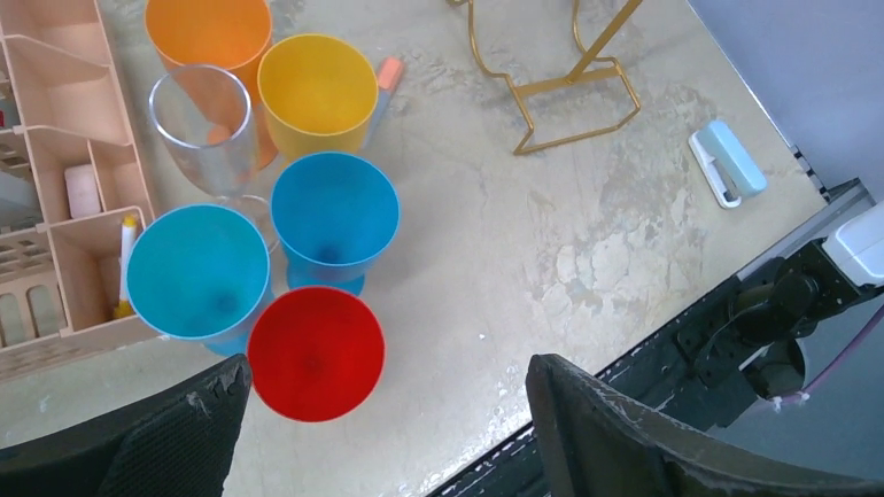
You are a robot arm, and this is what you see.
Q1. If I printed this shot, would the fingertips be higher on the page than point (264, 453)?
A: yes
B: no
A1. A

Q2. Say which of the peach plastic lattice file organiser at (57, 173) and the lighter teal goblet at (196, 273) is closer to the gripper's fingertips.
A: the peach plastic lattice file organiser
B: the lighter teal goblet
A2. B

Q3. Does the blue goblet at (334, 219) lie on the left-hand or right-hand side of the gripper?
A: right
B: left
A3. B

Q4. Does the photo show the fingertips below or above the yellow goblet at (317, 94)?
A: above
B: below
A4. B

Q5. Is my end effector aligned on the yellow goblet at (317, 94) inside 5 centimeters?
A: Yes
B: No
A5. B

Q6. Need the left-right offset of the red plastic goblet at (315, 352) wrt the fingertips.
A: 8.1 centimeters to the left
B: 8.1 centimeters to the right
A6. A

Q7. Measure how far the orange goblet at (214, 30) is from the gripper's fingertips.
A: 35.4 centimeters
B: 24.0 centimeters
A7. A

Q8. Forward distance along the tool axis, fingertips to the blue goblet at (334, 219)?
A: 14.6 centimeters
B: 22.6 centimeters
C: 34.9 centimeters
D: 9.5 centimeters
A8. B

